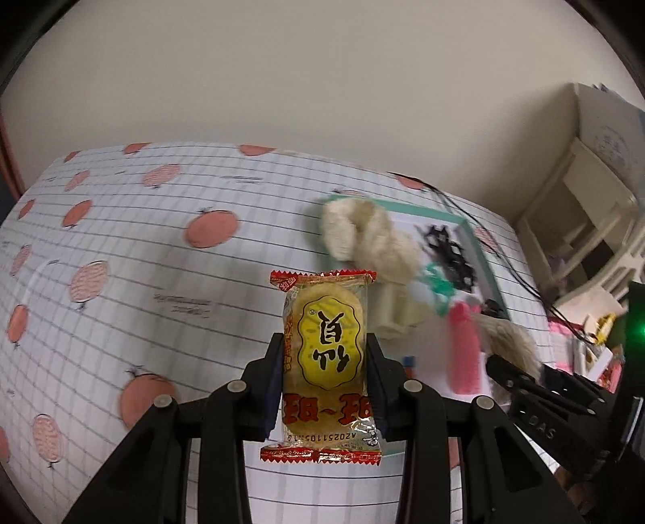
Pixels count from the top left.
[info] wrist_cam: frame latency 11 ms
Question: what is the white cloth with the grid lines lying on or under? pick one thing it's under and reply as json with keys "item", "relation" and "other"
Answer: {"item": "grid cloth", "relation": "under", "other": "green-edged tray"}

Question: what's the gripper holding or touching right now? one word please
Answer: snack

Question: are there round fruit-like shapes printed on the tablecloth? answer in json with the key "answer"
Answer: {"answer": "yes"}

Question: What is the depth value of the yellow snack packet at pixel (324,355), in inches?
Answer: 4.0

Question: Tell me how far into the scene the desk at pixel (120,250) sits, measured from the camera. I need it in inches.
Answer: 9.4

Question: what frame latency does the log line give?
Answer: 11 ms

